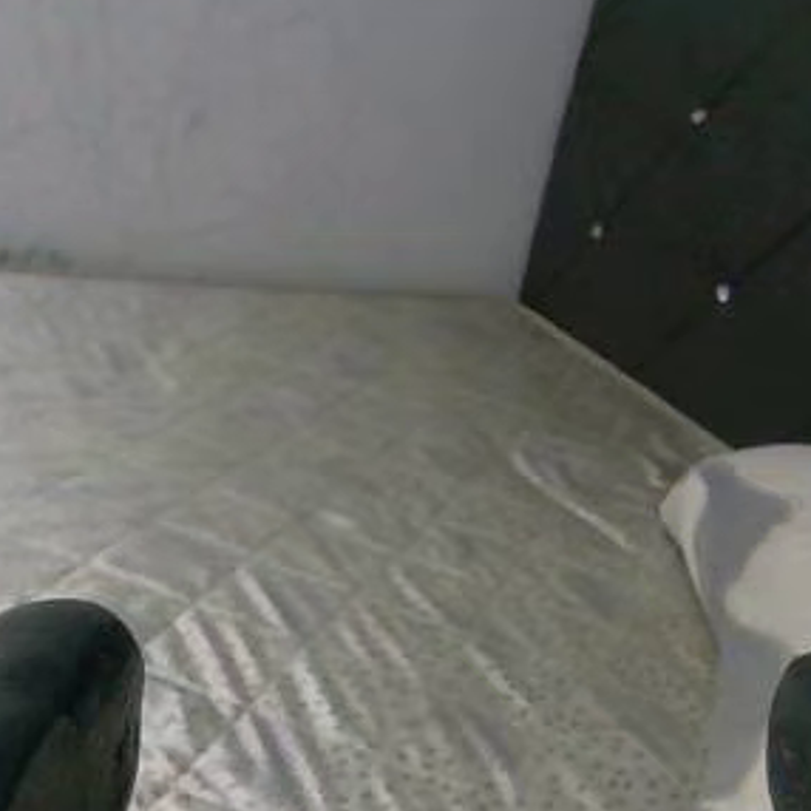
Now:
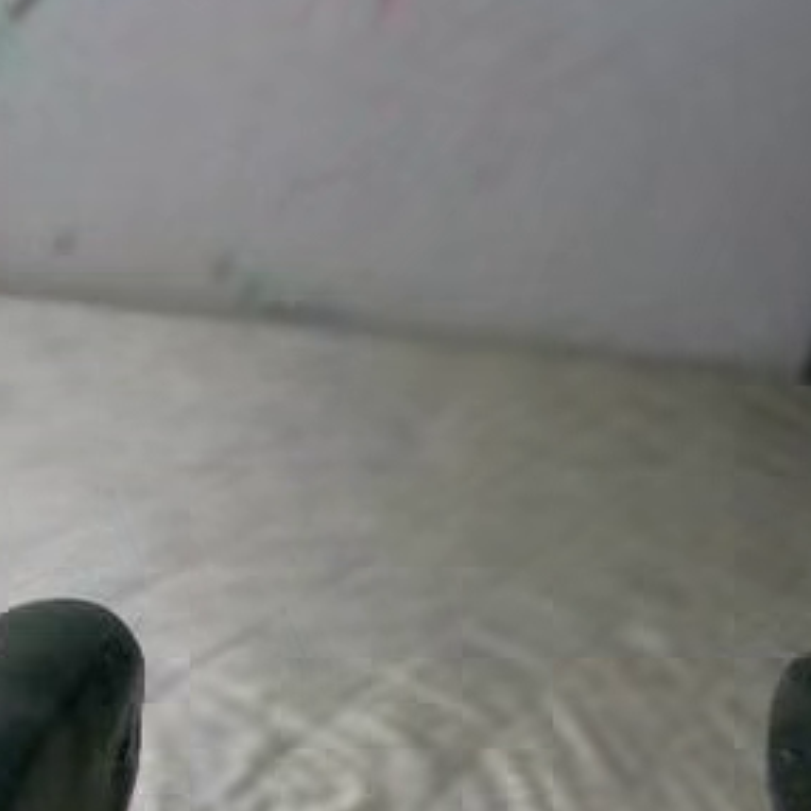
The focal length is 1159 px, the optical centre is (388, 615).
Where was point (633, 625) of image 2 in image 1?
[327, 511]
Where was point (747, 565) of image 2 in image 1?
[441, 459]
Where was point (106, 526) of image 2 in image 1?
out of view
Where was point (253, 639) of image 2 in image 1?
out of view
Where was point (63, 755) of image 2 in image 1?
on the gripper
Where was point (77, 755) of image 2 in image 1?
on the gripper
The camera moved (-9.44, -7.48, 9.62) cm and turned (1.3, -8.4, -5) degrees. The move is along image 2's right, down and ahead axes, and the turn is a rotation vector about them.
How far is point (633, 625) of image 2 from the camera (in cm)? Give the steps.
Same point in image 1: (327, 511)
Lens distortion: small
Corrected for the turn = (327, 511) rotated by (-1.3, 8.4, 5) degrees = (505, 540)
Disparity in x = 505 - 633 = -128 px
Pixels from centre = 505 - 388 = 117 px
Depth = (focal length * move right - pixels from centre * move ahead) / disparity = (1159 * (-9.44) - 117 * 9.62) / (-128) = (-10940.96 - 1125.54) / (-128) = -12066.5 / (-128) = 94.3 cm
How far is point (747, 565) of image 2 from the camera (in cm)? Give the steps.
Same point in image 1: (441, 459)
Lens distortion: small
Corrected for the turn = (441, 459) rotated by (-1.3, 8.4, 5) degrees = (626, 496)
Disparity in x = 626 - 747 = -121 px
Pixels from centre = 626 - 388 = 238 px
Depth = (focal length * move right - pixels from centre * move ahead) / disparity = (1159 * (-9.44) - 238 * 9.62) / (-121) = (-10940.96 - 2289.56) / (-121) = -13230.52 / (-121) = 109.3 cm
